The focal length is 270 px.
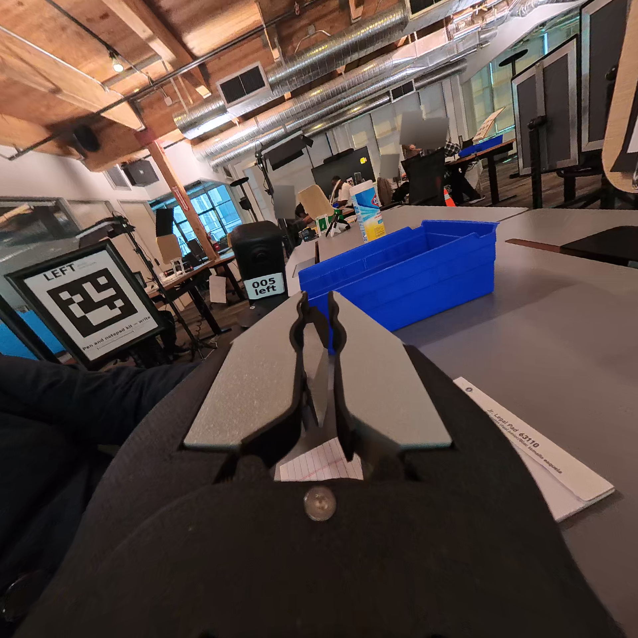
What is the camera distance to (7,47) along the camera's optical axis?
8.271 ft

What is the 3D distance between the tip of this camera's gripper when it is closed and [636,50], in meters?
0.388

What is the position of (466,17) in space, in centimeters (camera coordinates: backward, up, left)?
(-473.5, 534.0, -260.1)

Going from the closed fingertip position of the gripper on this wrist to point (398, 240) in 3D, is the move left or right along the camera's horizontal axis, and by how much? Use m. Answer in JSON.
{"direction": "right", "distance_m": 0.164}

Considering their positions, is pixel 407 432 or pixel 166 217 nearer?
pixel 407 432

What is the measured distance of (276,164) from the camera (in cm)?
165.1

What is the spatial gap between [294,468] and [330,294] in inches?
7.82

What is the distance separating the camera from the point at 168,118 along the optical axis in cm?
413.8

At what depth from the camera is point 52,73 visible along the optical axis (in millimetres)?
2895

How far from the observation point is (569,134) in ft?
2.546

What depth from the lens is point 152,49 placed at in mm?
3264

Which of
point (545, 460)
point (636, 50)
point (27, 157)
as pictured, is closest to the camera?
point (545, 460)

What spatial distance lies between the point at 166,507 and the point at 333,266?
52.8 cm

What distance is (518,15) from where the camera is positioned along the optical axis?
15.597ft

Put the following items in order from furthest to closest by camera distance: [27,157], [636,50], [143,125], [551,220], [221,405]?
[143,125] → [27,157] → [551,220] → [636,50] → [221,405]

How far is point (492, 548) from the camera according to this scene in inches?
1.74

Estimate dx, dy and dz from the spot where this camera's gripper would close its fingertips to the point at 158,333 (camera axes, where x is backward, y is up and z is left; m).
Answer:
(-0.710, -0.061, 0.519)

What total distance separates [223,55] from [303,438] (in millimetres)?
5403

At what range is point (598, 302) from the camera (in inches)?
11.96

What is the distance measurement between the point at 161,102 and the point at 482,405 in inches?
222.02

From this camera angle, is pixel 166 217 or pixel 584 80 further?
pixel 166 217

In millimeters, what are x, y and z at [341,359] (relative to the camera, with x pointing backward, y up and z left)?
(-91, -14, -8)

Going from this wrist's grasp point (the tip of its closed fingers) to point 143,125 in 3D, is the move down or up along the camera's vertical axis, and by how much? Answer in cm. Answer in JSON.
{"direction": "up", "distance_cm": 297.8}

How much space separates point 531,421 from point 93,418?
518mm

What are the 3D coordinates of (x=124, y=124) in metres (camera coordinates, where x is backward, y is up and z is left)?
(-3.836, 2.793, 2.784)

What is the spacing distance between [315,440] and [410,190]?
2.713 m

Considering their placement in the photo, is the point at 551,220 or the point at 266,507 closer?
the point at 266,507
